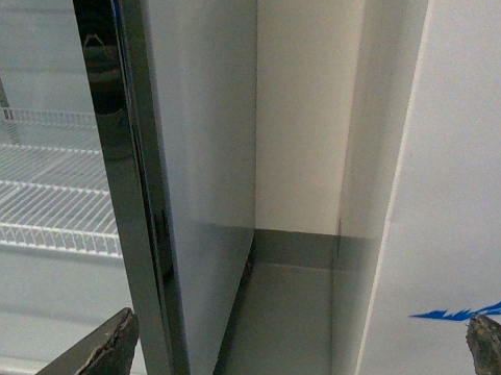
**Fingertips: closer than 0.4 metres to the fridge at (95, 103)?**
yes

